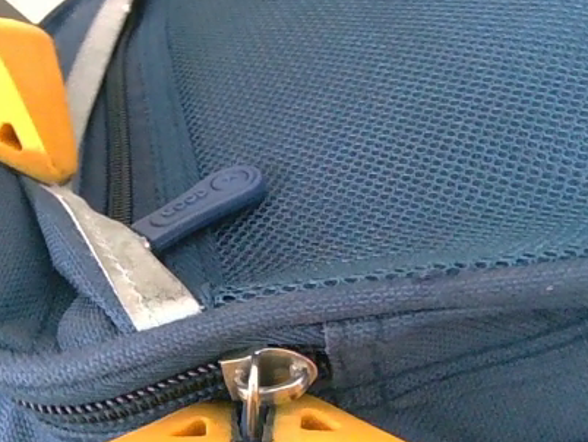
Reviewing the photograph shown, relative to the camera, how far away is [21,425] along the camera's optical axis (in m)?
0.11

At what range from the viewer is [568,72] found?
14.5 cm

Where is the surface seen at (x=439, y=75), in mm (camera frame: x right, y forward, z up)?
(39, 158, 39)

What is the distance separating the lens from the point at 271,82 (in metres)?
0.18

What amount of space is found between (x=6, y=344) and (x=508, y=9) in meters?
0.15

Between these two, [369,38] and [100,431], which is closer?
[100,431]

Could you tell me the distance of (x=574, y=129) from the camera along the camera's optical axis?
13.5 centimetres

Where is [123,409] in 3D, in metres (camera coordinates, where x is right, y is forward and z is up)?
(-0.027, 0.090, -0.030)

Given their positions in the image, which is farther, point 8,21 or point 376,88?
point 376,88

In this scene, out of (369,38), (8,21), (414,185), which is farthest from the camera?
(369,38)

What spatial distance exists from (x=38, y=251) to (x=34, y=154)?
27 millimetres

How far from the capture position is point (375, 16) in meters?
0.18

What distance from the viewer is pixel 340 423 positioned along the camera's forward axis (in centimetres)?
8.1

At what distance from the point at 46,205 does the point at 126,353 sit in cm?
4.2

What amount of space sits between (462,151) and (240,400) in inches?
3.33

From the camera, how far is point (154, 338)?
0.284ft

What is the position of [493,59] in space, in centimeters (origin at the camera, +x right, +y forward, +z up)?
(5.2, 15.5, 4.2)

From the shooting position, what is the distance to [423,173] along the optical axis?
0.14 metres

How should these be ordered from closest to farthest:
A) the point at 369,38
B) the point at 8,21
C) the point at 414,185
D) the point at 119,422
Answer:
the point at 119,422 < the point at 8,21 < the point at 414,185 < the point at 369,38

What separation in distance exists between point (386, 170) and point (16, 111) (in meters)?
0.09

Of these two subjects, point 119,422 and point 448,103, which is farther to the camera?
point 448,103

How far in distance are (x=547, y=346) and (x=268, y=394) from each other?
53 mm

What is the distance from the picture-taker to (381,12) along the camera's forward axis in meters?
0.18
